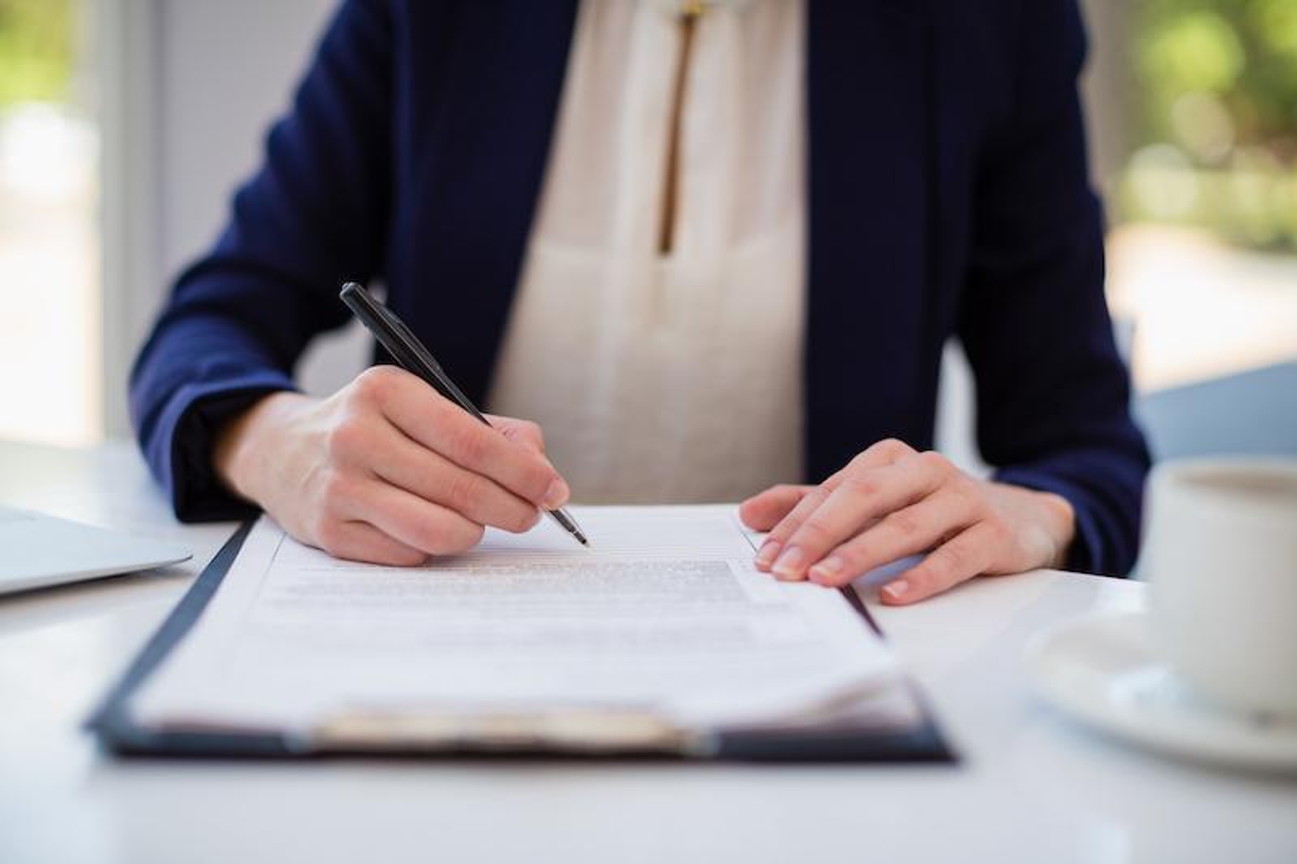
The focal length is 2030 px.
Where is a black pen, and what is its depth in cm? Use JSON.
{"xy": [422, 367], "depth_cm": 73.7}
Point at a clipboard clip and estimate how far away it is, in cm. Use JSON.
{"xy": [505, 731], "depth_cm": 53.8}
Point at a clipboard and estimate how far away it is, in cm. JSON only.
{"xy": [501, 730], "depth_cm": 53.9}
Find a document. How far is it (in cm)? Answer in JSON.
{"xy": [521, 636], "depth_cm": 60.9}
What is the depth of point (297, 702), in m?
0.549
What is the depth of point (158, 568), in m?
0.739
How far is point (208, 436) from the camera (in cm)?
85.5
